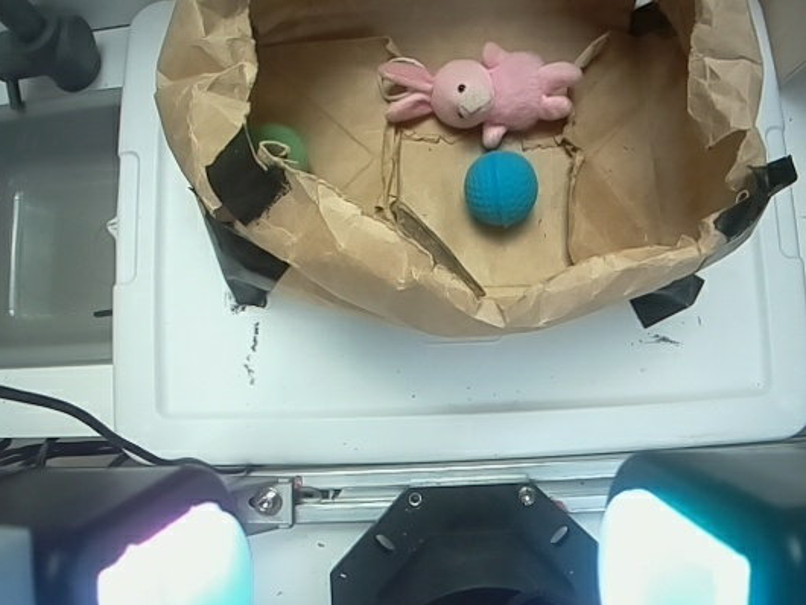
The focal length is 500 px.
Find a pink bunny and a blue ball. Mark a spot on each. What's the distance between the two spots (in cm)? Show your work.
Pink bunny: at (508, 91), depth ≈ 26.9 cm
Blue ball: at (501, 178), depth ≈ 25.9 cm
Difference in the image plane ≈ 5.1 cm
Depth difference = 26.9 - 25.9 = 1.0 cm
Straight-line distance = √(difference in the image plane² + depth difference²) = √(5.1² + 1.0²) = 5.2 cm
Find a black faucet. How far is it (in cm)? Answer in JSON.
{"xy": [49, 43], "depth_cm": 28.0}
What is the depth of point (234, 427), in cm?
28.5
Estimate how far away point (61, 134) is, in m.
0.324
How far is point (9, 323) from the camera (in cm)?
32.7
